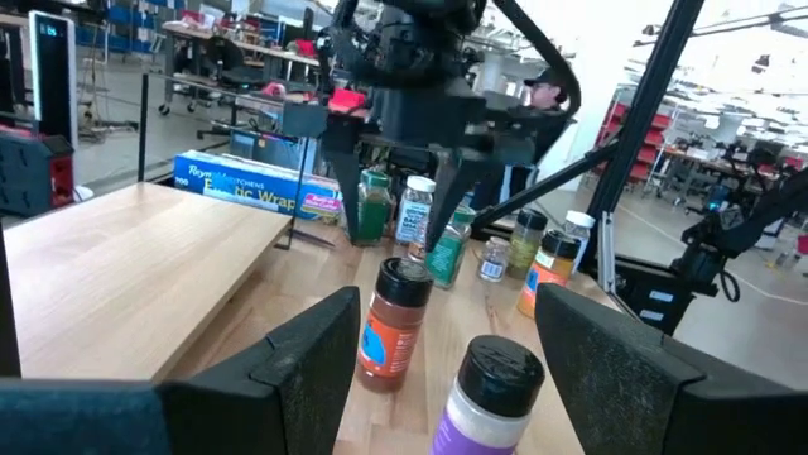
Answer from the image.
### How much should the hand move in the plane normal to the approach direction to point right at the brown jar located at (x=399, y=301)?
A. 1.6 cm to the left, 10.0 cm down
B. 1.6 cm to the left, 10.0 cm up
A. 1.6 cm to the left, 10.0 cm down

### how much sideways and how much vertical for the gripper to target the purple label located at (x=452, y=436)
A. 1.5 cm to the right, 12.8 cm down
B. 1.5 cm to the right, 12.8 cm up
A. 1.5 cm to the right, 12.8 cm down

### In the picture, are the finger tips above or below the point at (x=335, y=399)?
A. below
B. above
B. above

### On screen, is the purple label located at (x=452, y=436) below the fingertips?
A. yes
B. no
A. yes

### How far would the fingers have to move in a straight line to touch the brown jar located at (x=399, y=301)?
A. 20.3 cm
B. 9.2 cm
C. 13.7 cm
A. 20.3 cm

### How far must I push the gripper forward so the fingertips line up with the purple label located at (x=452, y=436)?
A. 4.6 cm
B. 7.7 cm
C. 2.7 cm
B. 7.7 cm

